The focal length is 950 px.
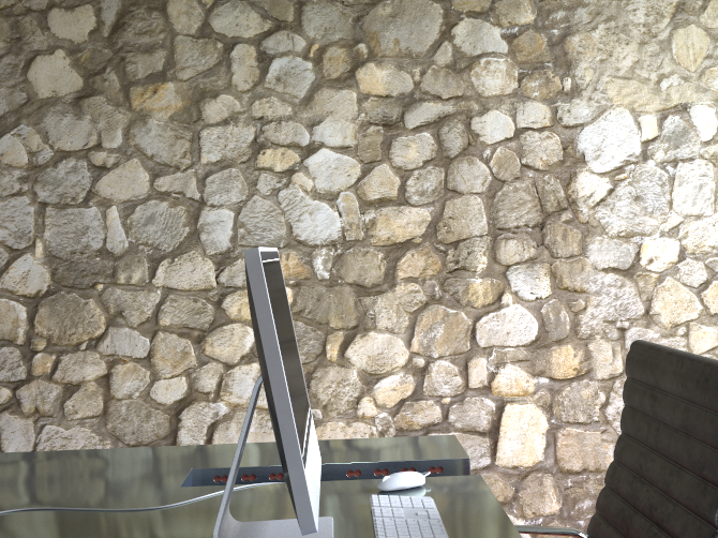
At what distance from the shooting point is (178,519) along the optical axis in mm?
1772

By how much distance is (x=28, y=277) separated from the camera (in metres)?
3.22

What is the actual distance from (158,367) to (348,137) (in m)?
1.01

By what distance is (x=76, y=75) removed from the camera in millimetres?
3207

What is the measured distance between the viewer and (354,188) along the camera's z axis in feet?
10.7

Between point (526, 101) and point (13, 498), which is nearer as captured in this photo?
point (13, 498)

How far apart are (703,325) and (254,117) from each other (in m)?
1.69

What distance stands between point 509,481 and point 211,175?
144 cm

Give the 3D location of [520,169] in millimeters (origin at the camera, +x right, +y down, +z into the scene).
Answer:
(557, -342, 3263)

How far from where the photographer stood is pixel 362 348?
3.24m

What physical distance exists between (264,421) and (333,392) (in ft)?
0.82

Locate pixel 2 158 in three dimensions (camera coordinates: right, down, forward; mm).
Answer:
(-1214, -377, 3204)

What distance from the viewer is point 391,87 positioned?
3.24 meters

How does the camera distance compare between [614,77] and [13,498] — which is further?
[614,77]

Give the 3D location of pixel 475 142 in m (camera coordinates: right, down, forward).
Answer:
(0.40, -0.44, 3.26)

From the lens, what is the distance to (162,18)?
10.5 feet

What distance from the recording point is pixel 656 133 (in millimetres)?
3270

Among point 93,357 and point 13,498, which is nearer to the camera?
point 13,498

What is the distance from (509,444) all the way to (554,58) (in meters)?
1.33

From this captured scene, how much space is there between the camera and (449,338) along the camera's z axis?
326cm

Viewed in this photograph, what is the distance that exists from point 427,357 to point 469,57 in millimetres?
1042
